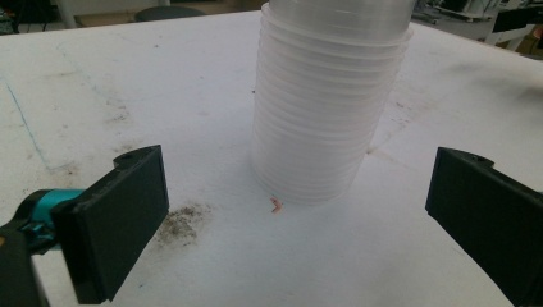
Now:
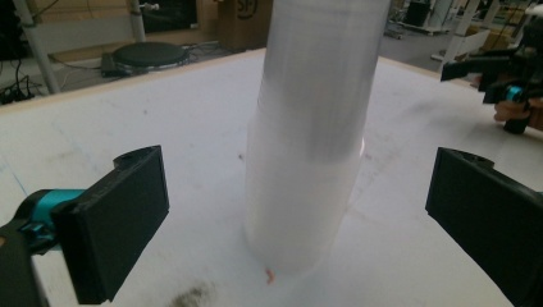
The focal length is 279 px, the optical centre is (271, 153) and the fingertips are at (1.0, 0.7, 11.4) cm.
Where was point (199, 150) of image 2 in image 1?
[208, 82]
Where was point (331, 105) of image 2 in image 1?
out of view
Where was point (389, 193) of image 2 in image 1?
[423, 141]
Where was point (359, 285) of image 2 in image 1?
[381, 224]
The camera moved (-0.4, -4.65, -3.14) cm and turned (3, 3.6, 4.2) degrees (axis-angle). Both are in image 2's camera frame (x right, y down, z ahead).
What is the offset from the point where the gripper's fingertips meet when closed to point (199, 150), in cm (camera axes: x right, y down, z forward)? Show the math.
Same point in image 1: (208, 82)
Lens distortion: small
With the camera's turn undone = (208, 82) rotated by (-3, -3.6, -4.2) degrees = (186, 102)
Shift in y = 102 - 150 = -48 px
Pixels from centre = 102 - 153 = -51 px
Depth = (focal length * move down - pixels from centre * move ahead) / shift = (279 * (-4.65) - (-51) * (-3.14)) / (-48) = (-1297.35 - 160.14) / (-48) = -1457.49 / (-48) = 30.4 cm
Right of the camera = (x - centre x) * depth / focal length = (199 - 271) * 30.4 / 279 = -7.8 cm
Down from the camera = (y - centre y) * depth / focal length = (150 - 153) * 30.4 / 279 = -0.3 cm
From the fingertips = (right, down, depth) - fingertips = (-7.8, -0.3, 30.4) - (1.0, 0.7, 11.4) = (-8.8, -1.0, 19.0) cm
Would closing now pinch that exact spot? no
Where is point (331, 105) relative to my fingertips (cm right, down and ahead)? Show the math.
Same point in image 1: out of view, so can't triangulate
Estimated depth: about 13.1 cm
Right of the camera = (x - centre x) * depth / focal length = (331 - 271) * 13.1 / 279 = 2.8 cm
Down from the camera = (y - centre y) * depth / focal length = (105 - 153) * 13.1 / 279 = -2.3 cm
From the fingertips = (right, down, depth) - fingertips = (2.8, -2.3, 13.1) - (1.0, 0.7, 11.4) = (1.8, -3.0, 1.7) cm
Would closing now pinch that exact spot? no
